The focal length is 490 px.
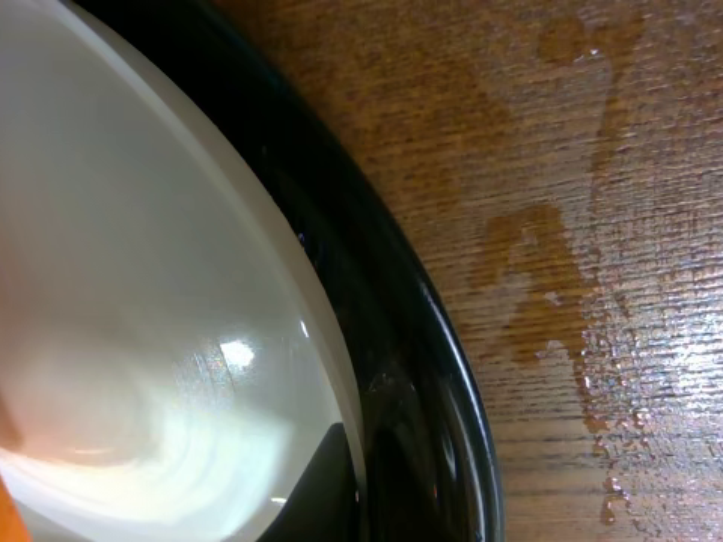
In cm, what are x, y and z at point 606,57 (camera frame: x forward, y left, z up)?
(9.0, -4.6, 4.0)

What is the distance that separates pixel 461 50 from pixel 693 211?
0.058 metres

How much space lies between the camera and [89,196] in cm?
11.8

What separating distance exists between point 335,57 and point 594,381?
9.7 cm

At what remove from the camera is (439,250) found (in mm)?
111

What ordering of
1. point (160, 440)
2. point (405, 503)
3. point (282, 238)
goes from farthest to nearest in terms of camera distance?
point (160, 440) > point (282, 238) > point (405, 503)

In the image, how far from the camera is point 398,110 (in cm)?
9.9

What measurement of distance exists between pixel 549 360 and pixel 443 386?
0.087 ft

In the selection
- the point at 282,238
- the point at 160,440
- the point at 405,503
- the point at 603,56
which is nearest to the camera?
the point at 405,503

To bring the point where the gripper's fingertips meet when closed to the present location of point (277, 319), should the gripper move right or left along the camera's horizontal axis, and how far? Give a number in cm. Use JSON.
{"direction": "left", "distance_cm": 2.0}

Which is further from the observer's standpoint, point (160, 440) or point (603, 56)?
point (160, 440)

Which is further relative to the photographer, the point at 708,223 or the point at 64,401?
the point at 64,401

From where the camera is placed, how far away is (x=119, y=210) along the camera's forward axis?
0.118 m

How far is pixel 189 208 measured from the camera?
0.378ft

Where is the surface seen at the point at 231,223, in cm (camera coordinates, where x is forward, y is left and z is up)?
(11.5, 3.1, 1.1)

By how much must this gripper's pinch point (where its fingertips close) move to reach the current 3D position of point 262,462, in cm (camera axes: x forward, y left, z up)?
(4.7, 2.8, -2.1)

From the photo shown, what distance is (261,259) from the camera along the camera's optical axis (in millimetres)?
117

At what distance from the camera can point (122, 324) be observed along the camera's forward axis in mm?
132

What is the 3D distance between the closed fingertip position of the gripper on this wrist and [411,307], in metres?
0.035

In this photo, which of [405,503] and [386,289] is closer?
[405,503]

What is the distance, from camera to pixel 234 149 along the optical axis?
0.108 metres

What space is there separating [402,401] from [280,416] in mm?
35

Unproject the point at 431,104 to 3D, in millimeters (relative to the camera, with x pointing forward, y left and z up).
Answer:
(98, -14, 33)

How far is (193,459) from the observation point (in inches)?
5.82

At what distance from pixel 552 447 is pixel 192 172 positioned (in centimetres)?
11.6

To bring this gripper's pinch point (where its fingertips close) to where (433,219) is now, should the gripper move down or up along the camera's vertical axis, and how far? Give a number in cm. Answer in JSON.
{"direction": "up", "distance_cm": 4.6}

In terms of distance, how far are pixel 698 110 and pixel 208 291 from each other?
112mm
